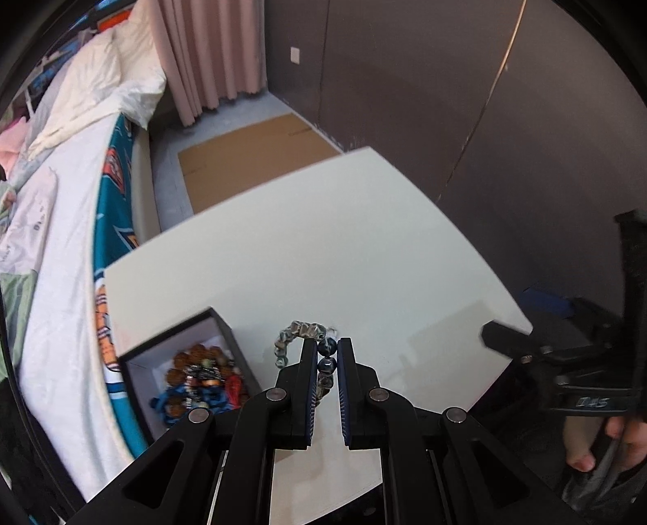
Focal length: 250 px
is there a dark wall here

Yes

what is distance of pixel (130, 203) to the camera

20.5 in

